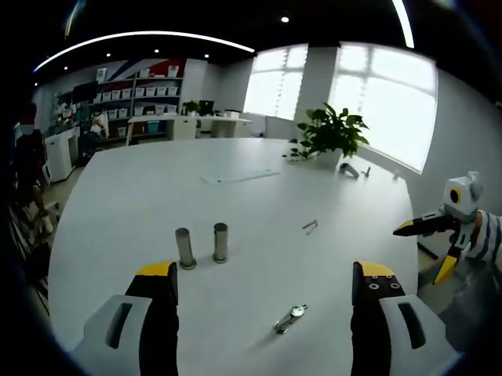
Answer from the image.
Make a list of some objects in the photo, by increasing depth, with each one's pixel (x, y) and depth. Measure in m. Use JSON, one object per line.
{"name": "metal cylinder", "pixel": [296, 312], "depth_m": 0.122}
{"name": "metal cylinder", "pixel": [187, 260], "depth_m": 0.201}
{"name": "metal cylinder", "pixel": [220, 254], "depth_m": 0.225}
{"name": "white desk", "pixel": [275, 242], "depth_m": 0.297}
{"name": "green potted plant", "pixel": [331, 134], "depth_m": 0.813}
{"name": "white desk", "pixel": [183, 127], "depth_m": 2.373}
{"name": "green potted plant", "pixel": [191, 107], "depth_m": 2.691}
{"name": "white storage bin", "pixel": [150, 91], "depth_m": 3.181}
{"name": "white storage bin", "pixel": [138, 110], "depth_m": 3.225}
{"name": "white storage bin", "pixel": [172, 70], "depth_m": 3.298}

